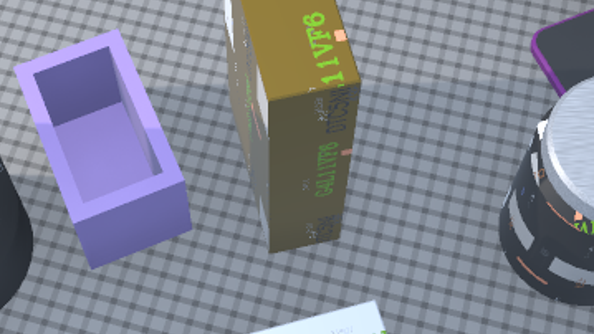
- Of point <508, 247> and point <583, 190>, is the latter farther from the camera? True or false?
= false
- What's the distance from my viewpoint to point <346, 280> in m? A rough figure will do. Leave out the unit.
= 0.58
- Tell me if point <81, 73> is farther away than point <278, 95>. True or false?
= true
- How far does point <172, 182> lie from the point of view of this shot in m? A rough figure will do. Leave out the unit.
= 0.54
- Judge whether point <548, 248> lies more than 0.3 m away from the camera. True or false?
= true
